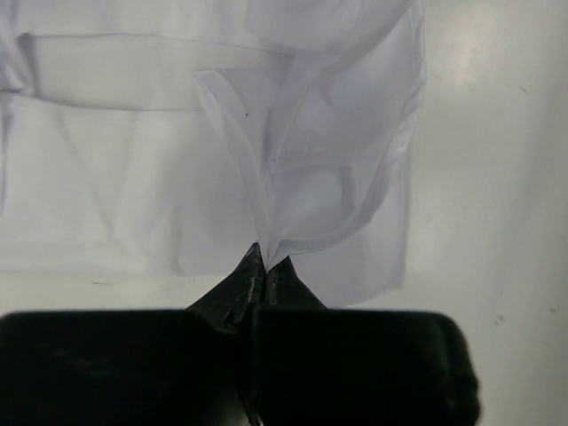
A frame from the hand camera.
How far away does the spot at pixel [164, 158] sit from the point where this was shot? A rough figure will do.
Answer: About 9 inches
The spot at pixel [156, 217] — depth? A rough figure will do.
Answer: About 10 inches
Say which is more distant from the camera: the spot at pixel [227, 300] or the spot at pixel [5, 216].
Answer: The spot at pixel [5, 216]
Say the depth of the spot at pixel [347, 59]. A rough figure will do.
Answer: About 8 inches
